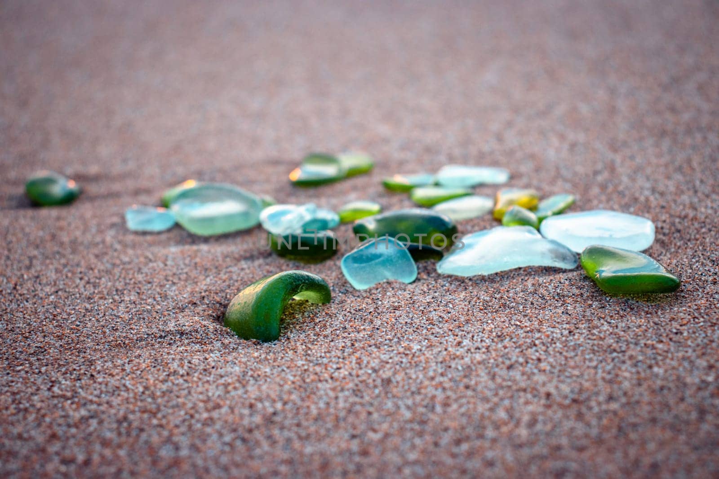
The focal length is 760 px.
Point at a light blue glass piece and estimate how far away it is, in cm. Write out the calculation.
Position in the image: (505, 252)
Endpoints: (437, 263), (570, 249)
Size in pixels = √((570 − 437)² + (263 − 249)²) = 134 px
True size ≈ 3.5 cm
Depth = focal length × true size ÷ size in pixels = 760 × 3.5 ÷ 134 = 19.9 cm
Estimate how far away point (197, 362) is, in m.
0.170
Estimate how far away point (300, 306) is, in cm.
18.9
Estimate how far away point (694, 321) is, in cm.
16.8
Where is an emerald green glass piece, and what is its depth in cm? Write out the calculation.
Position in the image: (272, 303)
Endpoints: (226, 327), (321, 278)
Size in pixels = √((321 − 226)² + (327 − 278)²) = 107 px
True size ≈ 2.5 cm
Depth = focal length × true size ÷ size in pixels = 760 × 2.5 ÷ 107 = 17.8 cm
